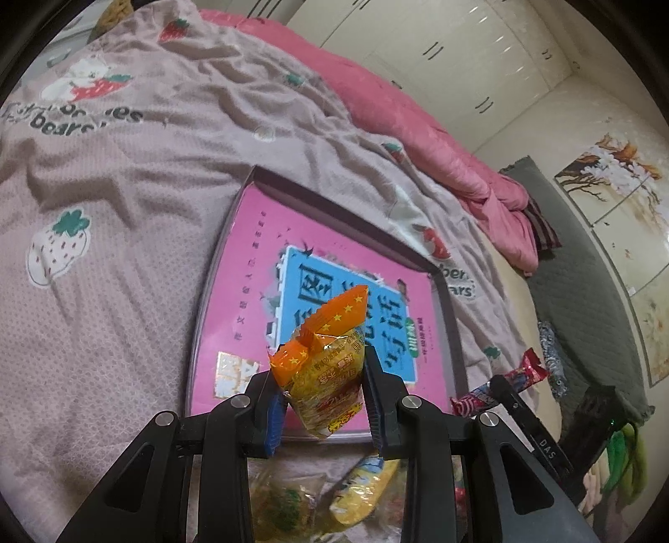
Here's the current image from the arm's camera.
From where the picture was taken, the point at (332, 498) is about 14.9 centimeters away.
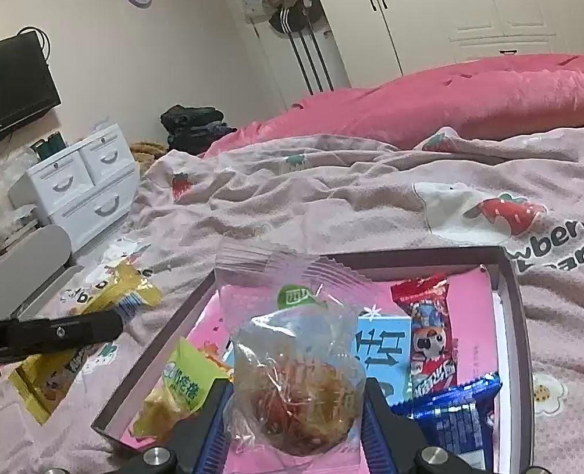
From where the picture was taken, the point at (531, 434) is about 12.5 centimeters away.
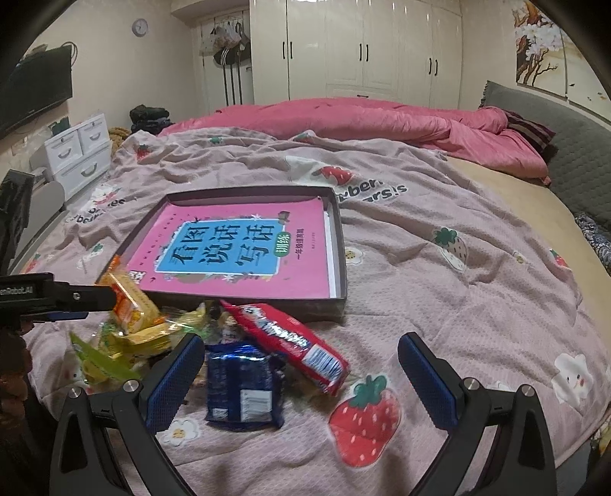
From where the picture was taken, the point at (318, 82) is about 193.6 centimeters away.
